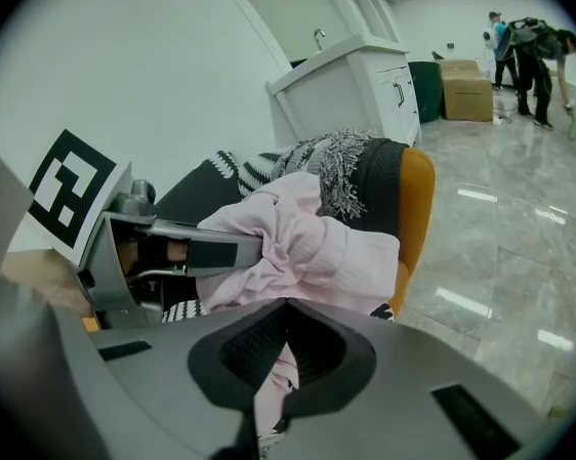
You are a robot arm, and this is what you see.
[INFO] pixel of the cloth: [303, 244]
[INFO] the surface at [305, 87] depth from viewpoint (centimetres): 49.2
[INFO] measured depth of the surface at [289, 214] (centimetres): 14.1
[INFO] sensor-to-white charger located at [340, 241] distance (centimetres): white charger not visible
